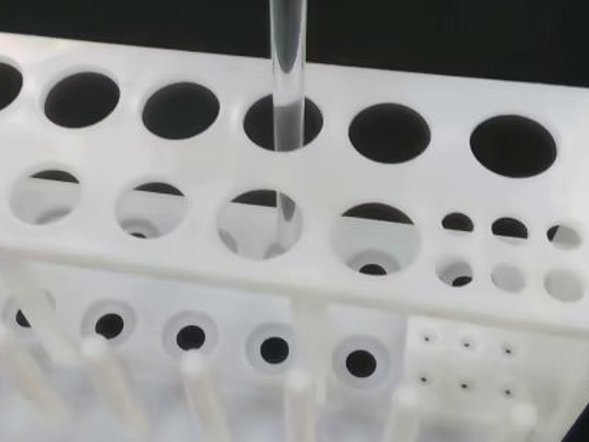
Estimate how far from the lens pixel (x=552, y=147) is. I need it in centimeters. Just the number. 23.1
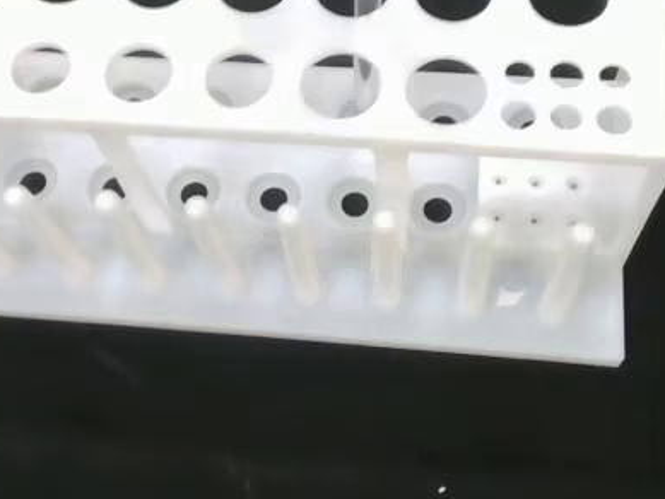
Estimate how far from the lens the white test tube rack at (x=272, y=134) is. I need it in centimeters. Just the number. 27.8
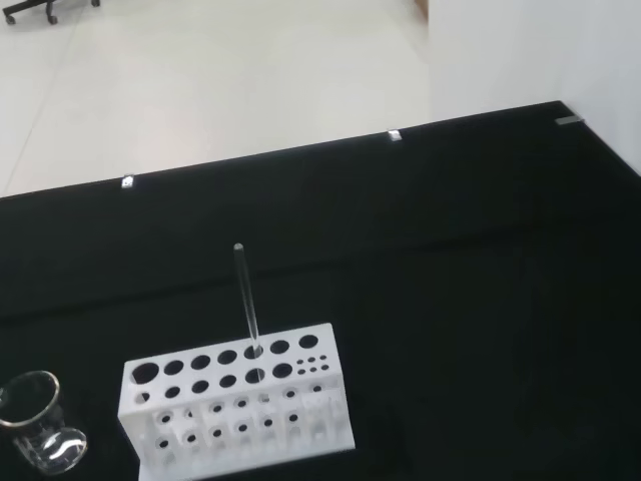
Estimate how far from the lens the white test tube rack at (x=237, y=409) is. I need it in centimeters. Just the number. 63.8
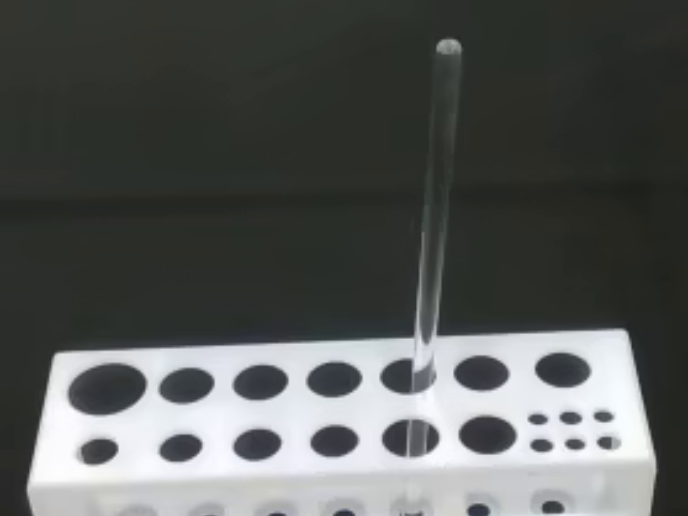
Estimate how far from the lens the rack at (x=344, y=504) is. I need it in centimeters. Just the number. 55.7
